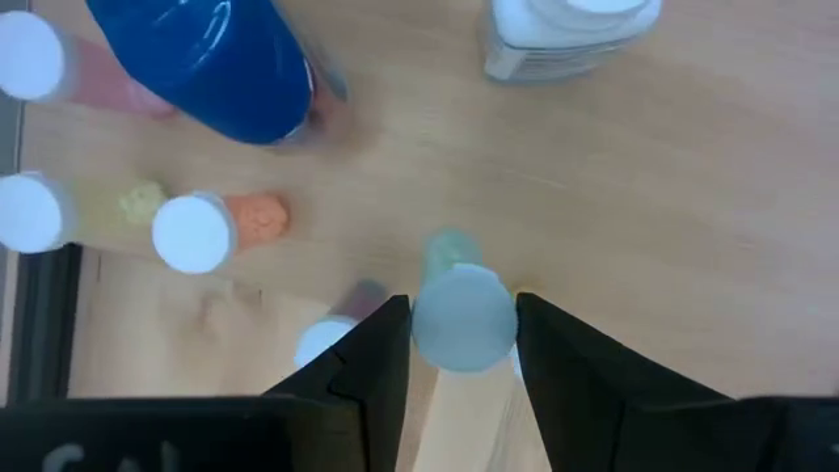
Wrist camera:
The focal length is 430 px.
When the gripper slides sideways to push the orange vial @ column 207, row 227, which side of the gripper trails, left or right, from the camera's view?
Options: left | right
right
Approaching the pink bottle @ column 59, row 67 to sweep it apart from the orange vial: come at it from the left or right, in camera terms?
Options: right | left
right
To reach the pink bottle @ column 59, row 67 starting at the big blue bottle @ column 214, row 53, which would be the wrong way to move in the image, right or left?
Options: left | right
right
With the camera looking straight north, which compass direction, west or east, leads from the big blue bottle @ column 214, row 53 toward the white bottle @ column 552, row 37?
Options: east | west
east
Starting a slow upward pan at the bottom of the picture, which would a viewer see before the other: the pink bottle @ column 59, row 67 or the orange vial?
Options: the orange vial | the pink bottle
the orange vial
